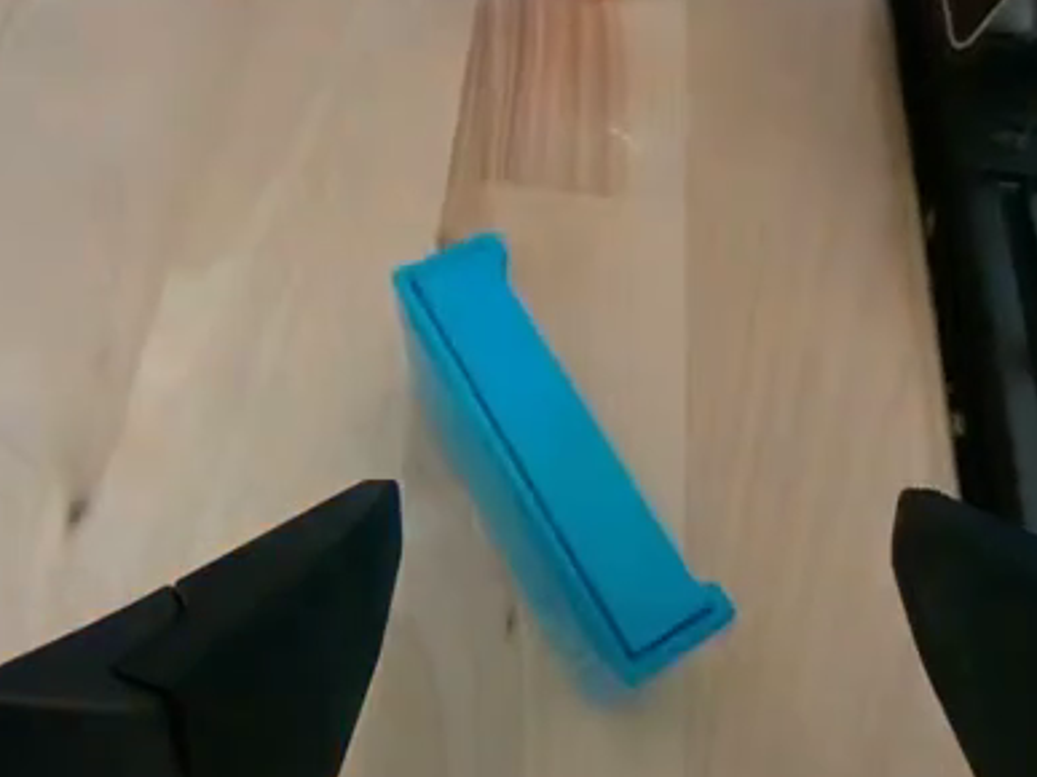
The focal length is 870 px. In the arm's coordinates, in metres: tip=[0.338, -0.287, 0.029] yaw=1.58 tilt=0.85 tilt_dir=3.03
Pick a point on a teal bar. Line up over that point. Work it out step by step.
Teal bar: at (556, 462)
Going straight down, the gripper lands at: (642, 521)
Offset right in the image ~ -0.011 m
Offset up in the image ~ 0.006 m
Image right, in the arm's axes = (cos(yaw), sin(yaw)) = (cos(1.58), sin(1.58)) = (-0.009, 1.000)
Image up, in the arm's axes = (-sin(yaw), cos(yaw)) = (-1.000, -0.009)
Move = offset right * image right + offset up * image up = -0.011 * (-0.009, 1.000) + 0.006 * (-1.000, -0.009) = (-0.006, -0.011) m
Target = tip + move = (0.338, -0.287) + (-0.006, -0.011) = (0.332, -0.298) m
Distance to move = sqrt((-0.006)**2 + (-0.011)**2) = 0.013 m
Lined up before the move (within 0.02 m)? 0.013 < 0.02, so yes
